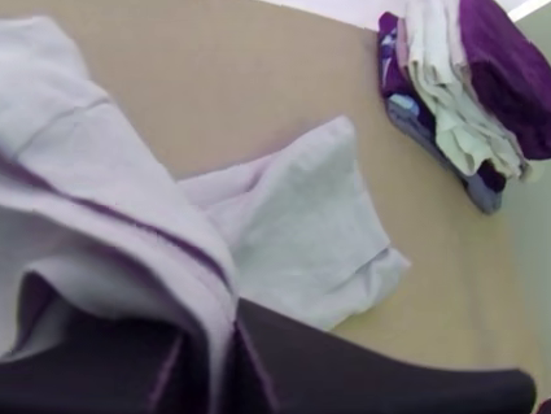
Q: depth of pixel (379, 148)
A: 56.8 cm
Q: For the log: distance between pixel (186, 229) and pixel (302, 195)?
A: 30.6 cm
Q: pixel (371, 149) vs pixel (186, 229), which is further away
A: pixel (371, 149)
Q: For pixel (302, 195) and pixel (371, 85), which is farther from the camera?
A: pixel (371, 85)
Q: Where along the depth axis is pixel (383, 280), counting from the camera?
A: 45.2 cm
